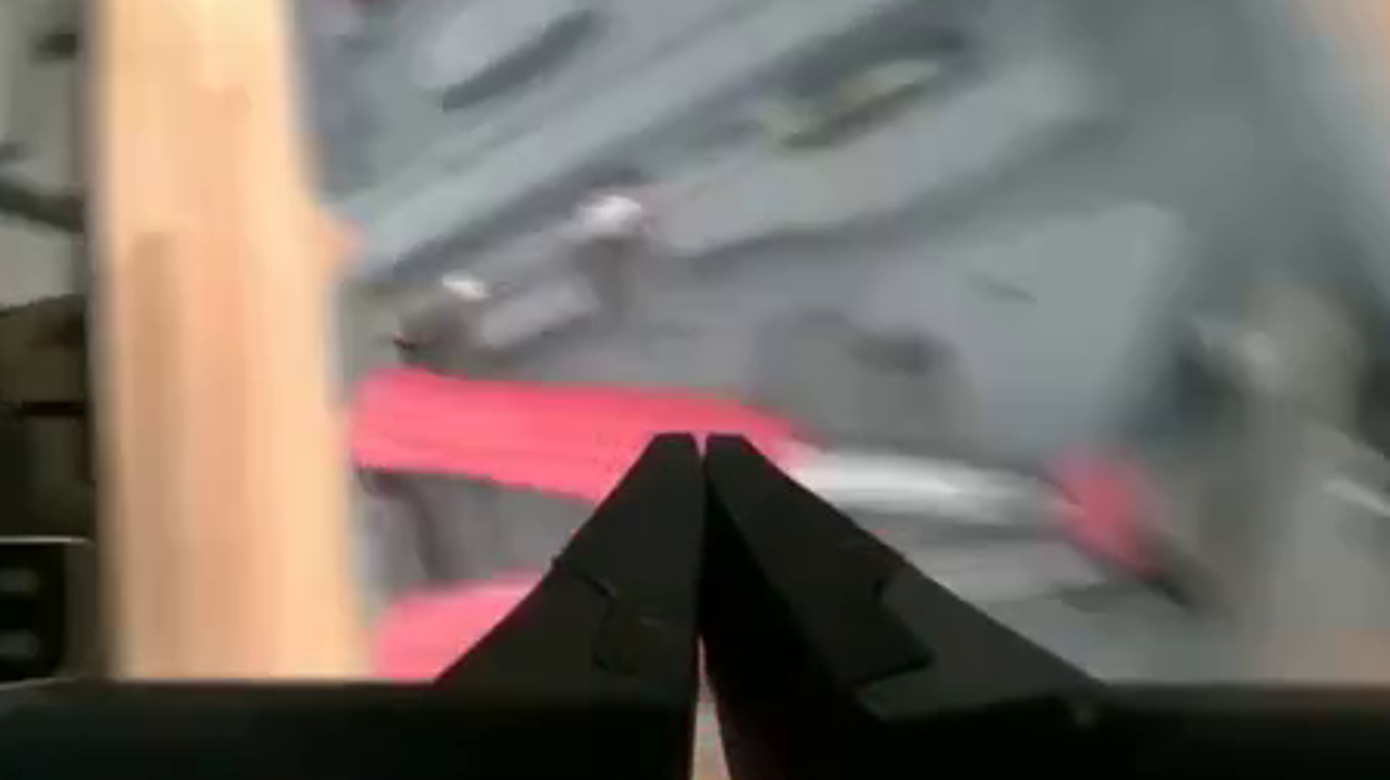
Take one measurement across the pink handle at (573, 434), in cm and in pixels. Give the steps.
Real span: about 2.4 cm
Endpoints: (569, 495), (578, 384)
Apparent span = sqrt((578 - 569)^2 + (495 - 384)^2) = 111 px
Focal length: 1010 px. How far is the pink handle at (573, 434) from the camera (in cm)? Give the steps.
Depth = focal length * real span / apparent span = 1010 * 2.4 / 111 = 21.8 cm
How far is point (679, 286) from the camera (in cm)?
21.2
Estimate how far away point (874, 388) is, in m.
0.183
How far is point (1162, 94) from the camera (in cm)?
16.4
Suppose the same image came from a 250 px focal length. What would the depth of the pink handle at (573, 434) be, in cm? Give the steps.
Depth = focal length * real span / apparent span = 250 * 2.4 / 111 = 5.4 cm
